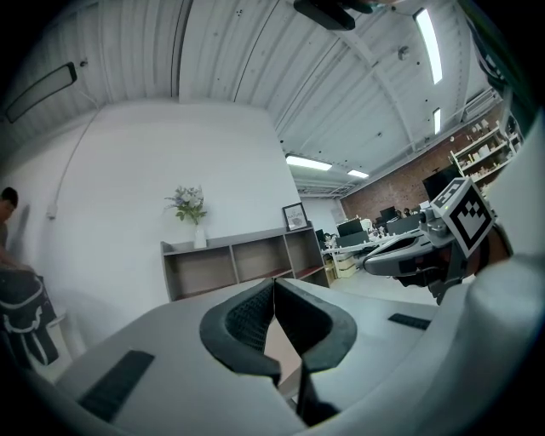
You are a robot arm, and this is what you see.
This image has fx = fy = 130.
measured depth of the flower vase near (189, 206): 0.56 m.
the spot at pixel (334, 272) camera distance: 3.13 m.
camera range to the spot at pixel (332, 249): 3.19 m.
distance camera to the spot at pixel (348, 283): 2.51 m.
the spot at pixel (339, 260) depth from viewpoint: 3.13 m.
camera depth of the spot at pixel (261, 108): 1.43 m.
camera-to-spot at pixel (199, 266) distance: 0.62 m.
